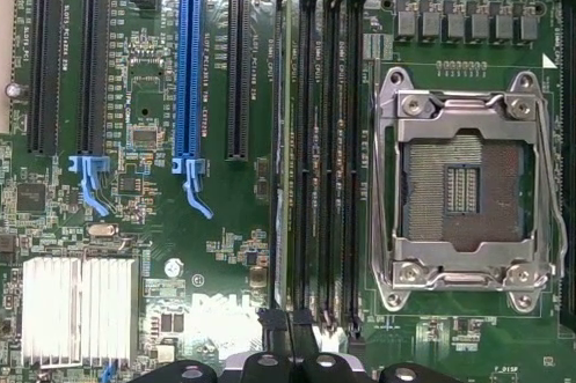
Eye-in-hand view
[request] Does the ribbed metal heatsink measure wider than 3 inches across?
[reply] No.
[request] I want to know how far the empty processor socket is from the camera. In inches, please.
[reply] 7.7
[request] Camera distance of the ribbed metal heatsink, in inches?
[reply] 7.3
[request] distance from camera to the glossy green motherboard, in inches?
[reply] 7.7
